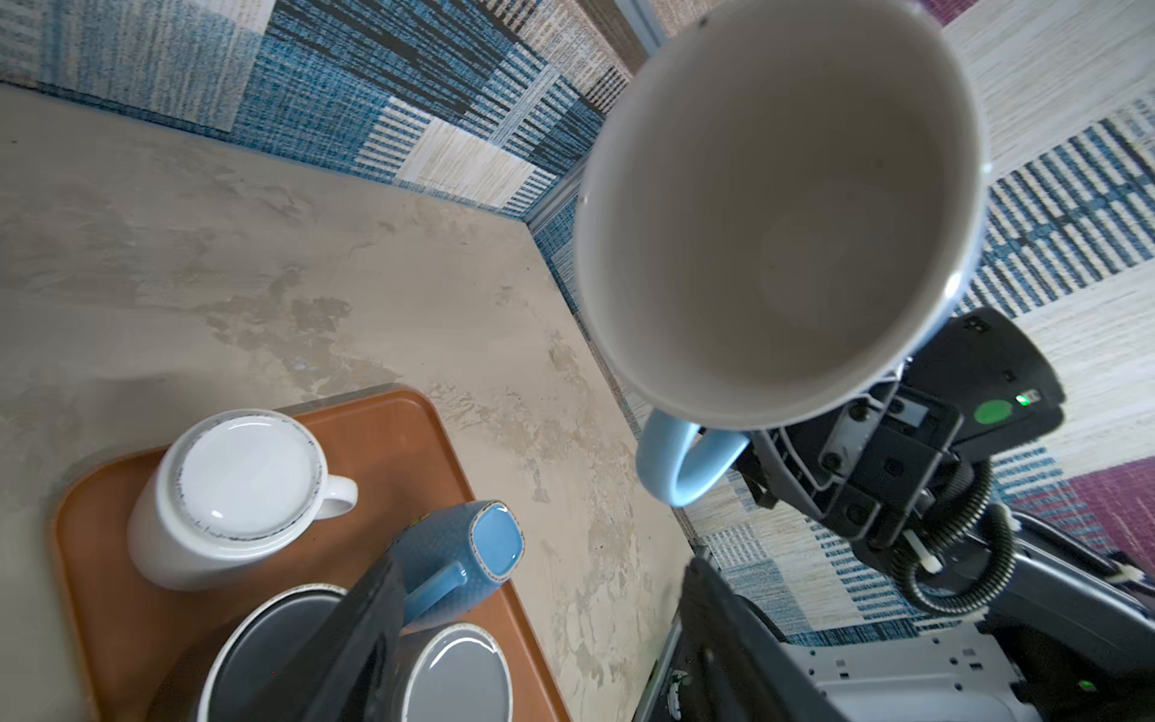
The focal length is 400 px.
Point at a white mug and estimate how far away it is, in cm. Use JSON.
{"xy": [242, 485], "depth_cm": 22.8}
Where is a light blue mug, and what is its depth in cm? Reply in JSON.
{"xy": [459, 550], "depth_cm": 29.3}
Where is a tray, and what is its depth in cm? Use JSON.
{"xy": [138, 623], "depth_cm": 22.9}
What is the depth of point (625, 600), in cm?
54.4
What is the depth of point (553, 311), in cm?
77.5
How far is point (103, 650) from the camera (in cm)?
21.6
